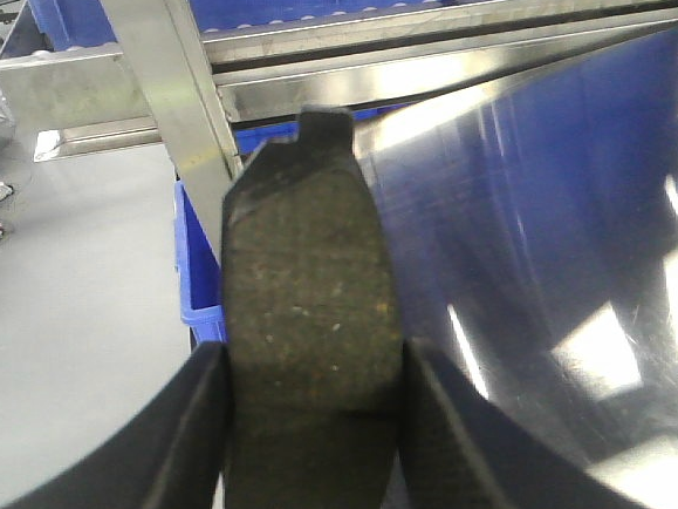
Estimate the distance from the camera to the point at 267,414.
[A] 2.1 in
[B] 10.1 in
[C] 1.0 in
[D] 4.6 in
D
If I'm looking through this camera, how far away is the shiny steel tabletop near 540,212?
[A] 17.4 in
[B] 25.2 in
A
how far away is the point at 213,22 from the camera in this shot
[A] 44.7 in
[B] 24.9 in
B
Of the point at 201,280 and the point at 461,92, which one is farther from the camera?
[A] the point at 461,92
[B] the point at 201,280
B
